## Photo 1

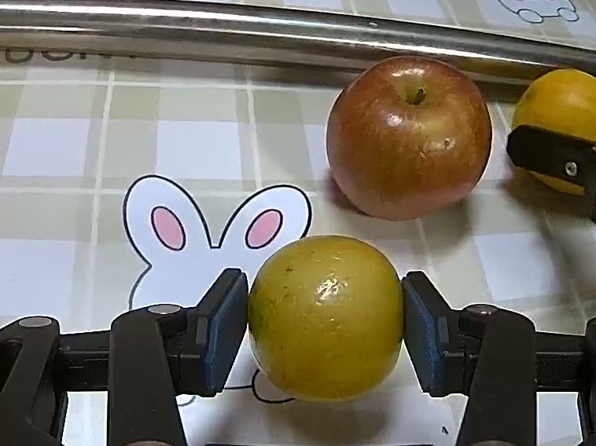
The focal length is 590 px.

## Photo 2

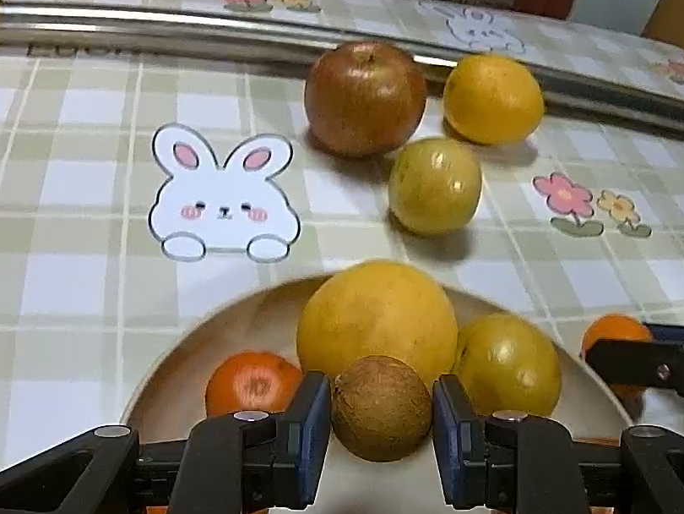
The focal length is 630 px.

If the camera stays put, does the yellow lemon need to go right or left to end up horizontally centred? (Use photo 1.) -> Left.
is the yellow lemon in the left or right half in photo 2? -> Right.
